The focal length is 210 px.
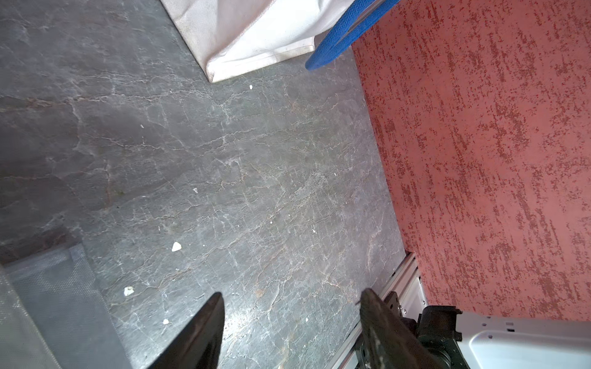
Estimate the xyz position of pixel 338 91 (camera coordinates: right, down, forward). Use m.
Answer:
(0.118, -0.223, 0.539)

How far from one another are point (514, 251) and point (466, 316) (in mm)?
340

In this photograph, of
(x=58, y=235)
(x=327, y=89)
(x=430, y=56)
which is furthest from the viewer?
(x=430, y=56)

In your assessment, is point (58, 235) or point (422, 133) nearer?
point (58, 235)

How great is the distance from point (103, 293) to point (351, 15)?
1.130 ft

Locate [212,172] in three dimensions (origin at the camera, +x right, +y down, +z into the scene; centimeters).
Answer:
(-9.9, -1.2, 25.5)

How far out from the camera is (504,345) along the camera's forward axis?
265 millimetres

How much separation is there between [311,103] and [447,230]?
52.7 cm

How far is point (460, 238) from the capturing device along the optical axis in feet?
1.92

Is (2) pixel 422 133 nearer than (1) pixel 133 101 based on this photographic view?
No

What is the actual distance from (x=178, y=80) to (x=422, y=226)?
71.2 centimetres

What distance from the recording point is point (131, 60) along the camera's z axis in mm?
218

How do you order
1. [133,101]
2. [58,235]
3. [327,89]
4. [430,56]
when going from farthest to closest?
1. [430,56]
2. [327,89]
3. [133,101]
4. [58,235]

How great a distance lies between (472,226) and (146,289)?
2.382ft

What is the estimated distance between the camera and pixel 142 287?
18.7 cm

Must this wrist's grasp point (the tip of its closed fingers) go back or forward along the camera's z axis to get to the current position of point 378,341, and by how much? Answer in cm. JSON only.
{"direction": "back", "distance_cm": 1.8}

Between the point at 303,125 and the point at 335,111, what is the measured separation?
14.2 centimetres

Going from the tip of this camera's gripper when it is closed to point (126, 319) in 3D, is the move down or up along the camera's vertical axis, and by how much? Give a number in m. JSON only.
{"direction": "down", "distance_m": 0.058}

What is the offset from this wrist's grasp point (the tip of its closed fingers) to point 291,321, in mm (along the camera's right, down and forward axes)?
(-4, 131, 195)

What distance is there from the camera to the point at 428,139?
609 millimetres

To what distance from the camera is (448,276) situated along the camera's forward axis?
2.023 ft

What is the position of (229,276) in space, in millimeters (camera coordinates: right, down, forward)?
(-75, 102, 243)

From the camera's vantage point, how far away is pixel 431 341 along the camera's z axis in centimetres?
31.7

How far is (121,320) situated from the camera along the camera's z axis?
173 millimetres

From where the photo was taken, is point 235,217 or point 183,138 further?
point 235,217

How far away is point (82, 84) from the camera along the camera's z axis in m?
0.19

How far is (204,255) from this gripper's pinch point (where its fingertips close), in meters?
0.17
